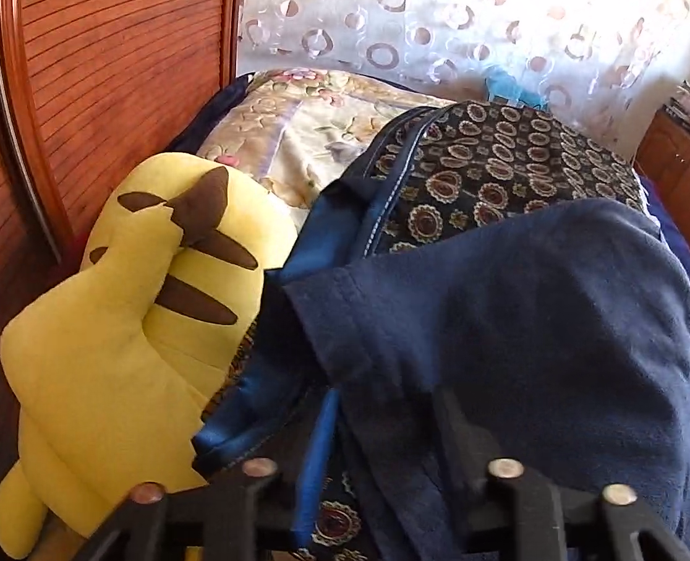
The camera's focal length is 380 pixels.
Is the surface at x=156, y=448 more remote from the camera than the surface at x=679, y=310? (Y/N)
Y.

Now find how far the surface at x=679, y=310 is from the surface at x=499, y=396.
10.4 centimetres.

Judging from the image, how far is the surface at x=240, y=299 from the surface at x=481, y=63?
175.0 centimetres.

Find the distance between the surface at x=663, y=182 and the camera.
140.2 centimetres.

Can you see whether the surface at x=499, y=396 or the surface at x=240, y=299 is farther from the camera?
The surface at x=240, y=299.

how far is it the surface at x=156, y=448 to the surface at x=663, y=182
219.3 centimetres.

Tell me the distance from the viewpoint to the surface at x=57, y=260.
42.5 centimetres.

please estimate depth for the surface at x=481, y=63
151.8 centimetres.

